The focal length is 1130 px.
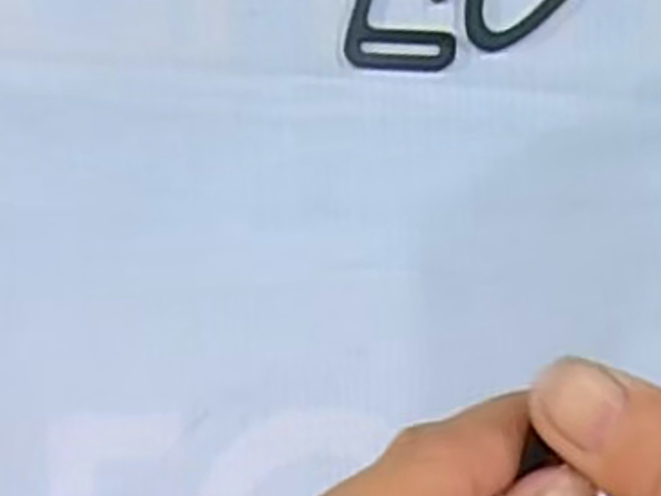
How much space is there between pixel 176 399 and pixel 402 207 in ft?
0.336

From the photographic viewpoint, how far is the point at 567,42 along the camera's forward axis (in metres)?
0.384

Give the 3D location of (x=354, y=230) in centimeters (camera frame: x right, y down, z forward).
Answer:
(0.8, -0.6, 38.5)

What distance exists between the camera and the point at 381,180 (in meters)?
0.384

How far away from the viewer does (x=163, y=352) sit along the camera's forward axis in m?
0.389

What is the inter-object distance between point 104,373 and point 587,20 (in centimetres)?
20.3

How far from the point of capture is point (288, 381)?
1.261 feet

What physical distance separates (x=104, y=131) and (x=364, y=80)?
9.0 centimetres

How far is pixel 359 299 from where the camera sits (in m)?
0.384

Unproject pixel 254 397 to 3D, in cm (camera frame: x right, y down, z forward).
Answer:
(-2.6, 5.2, 38.6)

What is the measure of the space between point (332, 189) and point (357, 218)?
0.013m

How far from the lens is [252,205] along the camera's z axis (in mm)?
387

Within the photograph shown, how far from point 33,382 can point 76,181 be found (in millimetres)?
72

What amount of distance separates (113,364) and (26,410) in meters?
0.035

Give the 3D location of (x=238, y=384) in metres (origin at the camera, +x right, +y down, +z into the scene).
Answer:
(-0.032, 0.047, 0.386)

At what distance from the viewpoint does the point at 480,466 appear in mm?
182

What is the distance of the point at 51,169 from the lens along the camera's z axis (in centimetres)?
39.0

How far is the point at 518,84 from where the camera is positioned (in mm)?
384
